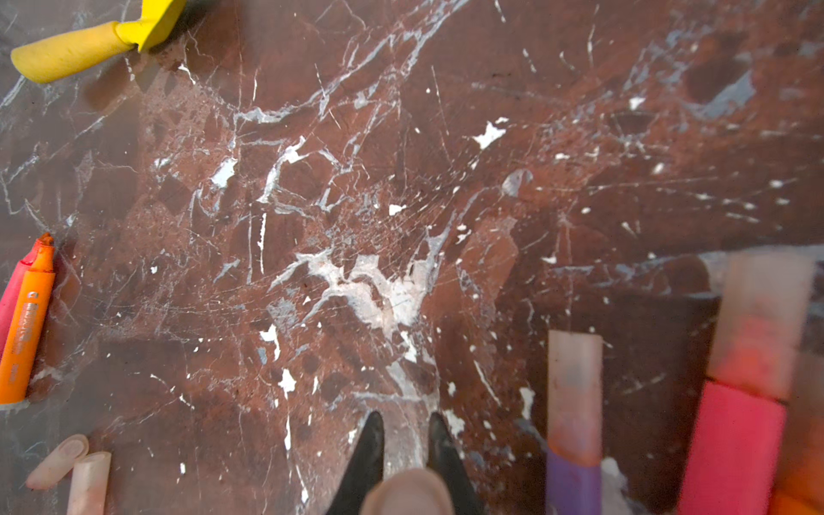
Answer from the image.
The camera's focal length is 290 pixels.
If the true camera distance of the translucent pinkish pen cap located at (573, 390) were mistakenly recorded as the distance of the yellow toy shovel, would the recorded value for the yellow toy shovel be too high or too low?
too low
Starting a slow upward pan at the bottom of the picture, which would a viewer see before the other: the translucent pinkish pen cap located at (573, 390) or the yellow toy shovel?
the translucent pinkish pen cap
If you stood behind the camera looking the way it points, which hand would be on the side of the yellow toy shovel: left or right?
left
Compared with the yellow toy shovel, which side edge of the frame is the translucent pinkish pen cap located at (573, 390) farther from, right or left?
left
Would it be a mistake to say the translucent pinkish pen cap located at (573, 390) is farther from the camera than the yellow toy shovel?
yes
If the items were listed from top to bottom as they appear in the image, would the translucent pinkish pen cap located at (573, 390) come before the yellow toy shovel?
no
